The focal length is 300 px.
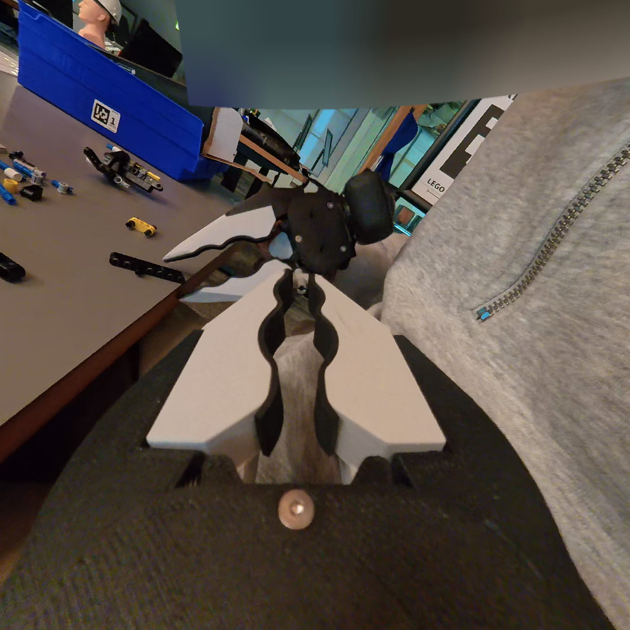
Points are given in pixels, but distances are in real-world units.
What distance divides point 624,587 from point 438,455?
0.289 feet

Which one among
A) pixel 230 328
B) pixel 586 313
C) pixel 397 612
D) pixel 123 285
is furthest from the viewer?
pixel 123 285

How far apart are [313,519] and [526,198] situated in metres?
0.199

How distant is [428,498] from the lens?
0.178 feet

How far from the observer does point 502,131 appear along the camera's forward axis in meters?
0.211

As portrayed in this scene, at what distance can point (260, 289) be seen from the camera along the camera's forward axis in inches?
4.52

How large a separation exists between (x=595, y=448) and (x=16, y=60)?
0.934m

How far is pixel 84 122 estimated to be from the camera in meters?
0.444

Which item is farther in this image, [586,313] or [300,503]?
[586,313]

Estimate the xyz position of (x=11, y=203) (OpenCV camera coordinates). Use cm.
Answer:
(-21.8, -8.0, 20.3)

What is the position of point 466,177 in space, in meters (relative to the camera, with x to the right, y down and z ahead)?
(0.109, -0.102, 0.224)

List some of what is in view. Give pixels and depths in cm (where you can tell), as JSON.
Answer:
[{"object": "blue bin", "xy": [108, 96], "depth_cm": 42.4}, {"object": "partly built black assembly", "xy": [124, 171], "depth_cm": 34.3}, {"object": "small pale pin", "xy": [300, 286]}]

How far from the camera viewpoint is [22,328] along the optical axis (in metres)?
0.140

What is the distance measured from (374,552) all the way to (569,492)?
0.104 meters

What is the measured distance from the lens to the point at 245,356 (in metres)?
0.085

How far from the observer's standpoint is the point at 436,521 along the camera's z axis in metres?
0.051

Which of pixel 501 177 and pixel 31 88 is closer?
pixel 501 177

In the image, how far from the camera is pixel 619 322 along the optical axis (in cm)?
11.4
